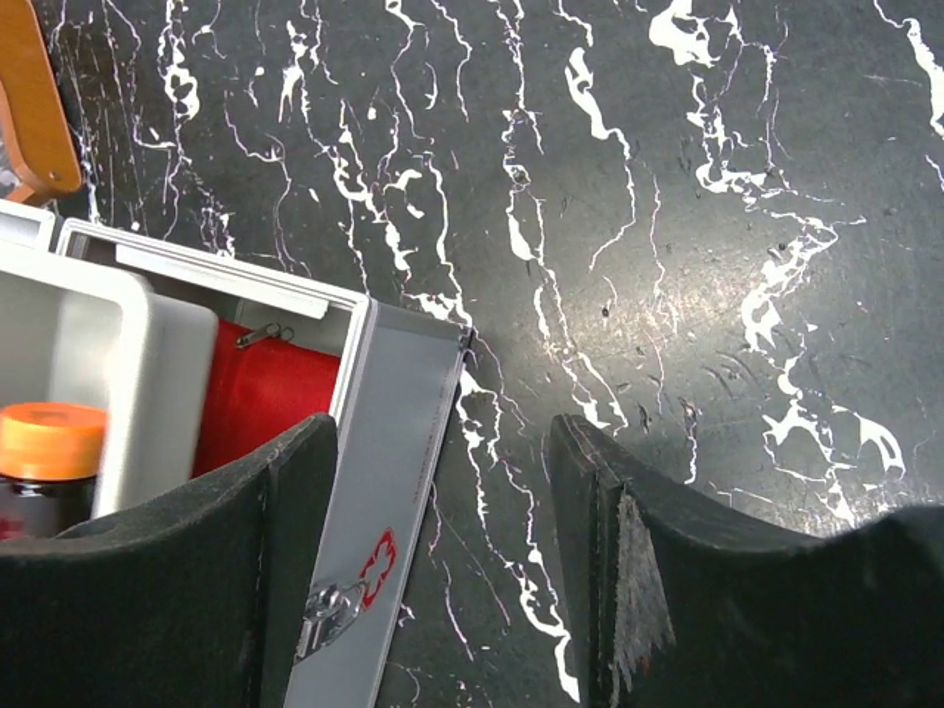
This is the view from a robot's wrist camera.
Query: gap between jaw tips and the latch (m)? Return JSON.
Result: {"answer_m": 0.126}
Query: In the left-right direction, how far is the orange-capped bottle from the fingers (m)? Return JSON. Positive means left.
Result: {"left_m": 0.113}
Query: To get my fingers lined up with the red pouch, which way and how far do I move sideways (m)? Return JSON. Use signs: + is left.
Result: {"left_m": 0.101}
Query: How far ahead along the tool axis is the orange-capped bottle from the TCP (m)? Return JSON.
Result: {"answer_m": 0.006}
